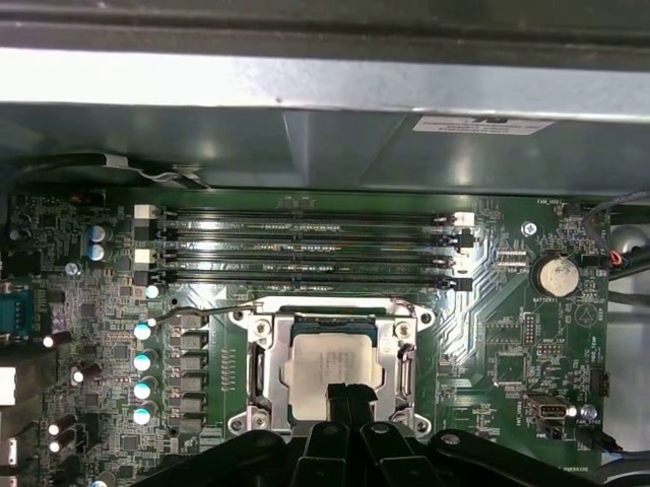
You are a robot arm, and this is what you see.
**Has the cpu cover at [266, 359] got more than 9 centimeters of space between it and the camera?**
yes

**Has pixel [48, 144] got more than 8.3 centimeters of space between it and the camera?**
yes

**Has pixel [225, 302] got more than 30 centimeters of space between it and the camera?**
no

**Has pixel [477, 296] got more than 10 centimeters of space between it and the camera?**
yes

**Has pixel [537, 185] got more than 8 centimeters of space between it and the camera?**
yes

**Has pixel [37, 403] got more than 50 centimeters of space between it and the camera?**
no

